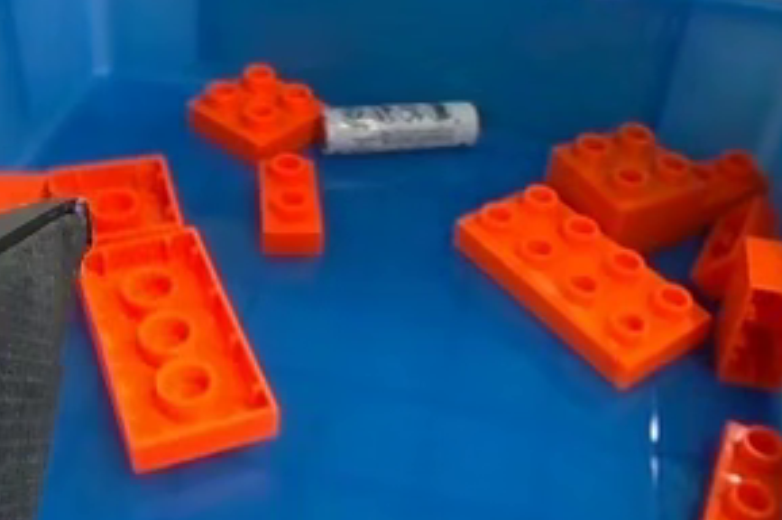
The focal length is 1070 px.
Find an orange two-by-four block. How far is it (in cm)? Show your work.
Location: (185, 380)
Opposite edges: (101, 366), (235, 324)
Size in the image = sqrt((235 - 101)^2 + (366 - 324)^2) = 140 px
True size: about 3.0 cm
Depth = focal length * true size / size in the image = 1070 * 3.0 / 140 = 22.9 cm
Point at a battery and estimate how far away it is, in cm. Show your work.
Location: (377, 128)
Opposite edges: (324, 132), (478, 123)
Size in the image = sqrt((478 - 324)^2 + (132 - 123)^2) = 154 px
True size: about 4.4 cm
Depth = focal length * true size / size in the image = 1070 * 4.4 / 154 = 30.6 cm
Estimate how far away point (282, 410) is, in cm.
22.4
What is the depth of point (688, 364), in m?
0.244
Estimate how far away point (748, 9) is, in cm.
28.4
